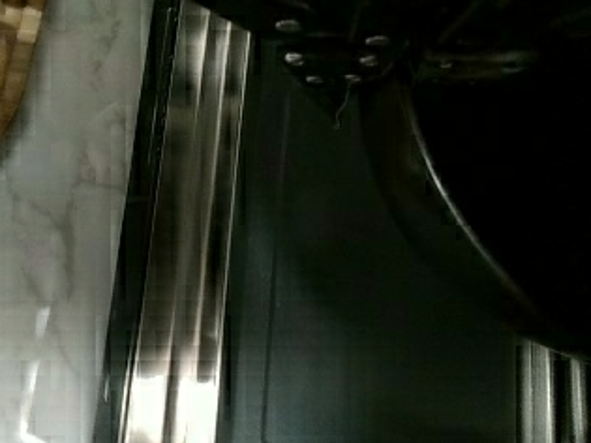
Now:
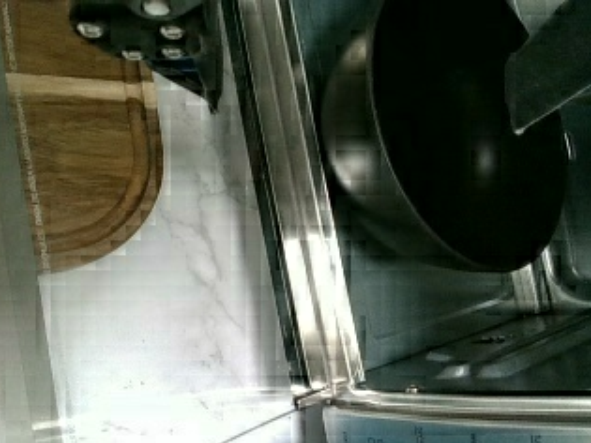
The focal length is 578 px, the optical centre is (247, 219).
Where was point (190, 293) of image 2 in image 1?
[11, 302]
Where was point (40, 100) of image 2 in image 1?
out of view
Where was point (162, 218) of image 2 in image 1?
[6, 191]
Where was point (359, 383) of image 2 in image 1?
out of view
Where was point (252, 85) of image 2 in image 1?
[176, 48]
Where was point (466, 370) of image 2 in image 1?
out of view
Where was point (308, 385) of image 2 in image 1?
out of view
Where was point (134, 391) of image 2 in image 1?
out of view
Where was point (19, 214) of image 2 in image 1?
out of view
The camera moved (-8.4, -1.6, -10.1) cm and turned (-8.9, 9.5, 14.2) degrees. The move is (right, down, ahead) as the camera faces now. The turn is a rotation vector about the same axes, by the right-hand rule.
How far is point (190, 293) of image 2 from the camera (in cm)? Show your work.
Same point in image 1: (11, 302)
Lens distortion: small
Corrected for the turn = (11, 302) rotated by (8.9, -9.5, -14.2) degrees = (-84, 287)
Disparity in x = -84 - 190 = -274 px
Pixels from centre = -84 - 247 = -331 px
Depth = (focal length * move right - pixels from centre * move ahead) / disparity = (578 * (-8.4) - (-331) * (-10.1)) / (-274) = (-4855.2 - 3343.1) / (-274) = -8198.3 / (-274) = 29.9 cm
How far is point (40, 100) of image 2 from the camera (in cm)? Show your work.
Same point in image 1: out of view, so can't triangulate
Estimated depth ~ 25.8 cm
